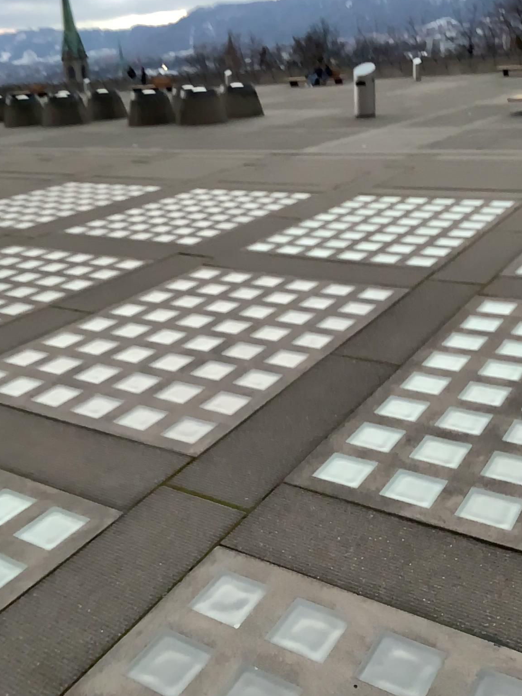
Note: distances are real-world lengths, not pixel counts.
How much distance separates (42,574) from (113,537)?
254mm

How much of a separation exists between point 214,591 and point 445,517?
0.80 m

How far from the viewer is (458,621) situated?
1939 millimetres

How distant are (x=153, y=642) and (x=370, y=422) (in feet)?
4.51

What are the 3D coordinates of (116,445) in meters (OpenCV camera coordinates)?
(-0.60, 0.41, 3.00)

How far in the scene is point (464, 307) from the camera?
4.15 m

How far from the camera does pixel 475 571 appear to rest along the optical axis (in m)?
2.11

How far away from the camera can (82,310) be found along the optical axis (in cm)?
466

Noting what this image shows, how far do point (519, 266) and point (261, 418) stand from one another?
249cm

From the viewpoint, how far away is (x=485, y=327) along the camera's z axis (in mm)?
3838

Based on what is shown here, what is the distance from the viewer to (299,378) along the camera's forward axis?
3472 millimetres

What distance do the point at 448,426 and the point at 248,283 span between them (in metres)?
2.29

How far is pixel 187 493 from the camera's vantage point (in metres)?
2.63

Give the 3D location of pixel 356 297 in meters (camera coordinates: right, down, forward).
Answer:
(0.60, -0.32, 4.49)

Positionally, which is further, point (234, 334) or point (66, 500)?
point (234, 334)

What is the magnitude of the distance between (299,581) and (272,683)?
0.37m

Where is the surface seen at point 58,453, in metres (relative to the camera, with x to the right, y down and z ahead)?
(-0.83, 0.43, 2.98)

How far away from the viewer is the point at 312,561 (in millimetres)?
2218

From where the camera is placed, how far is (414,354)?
360 centimetres
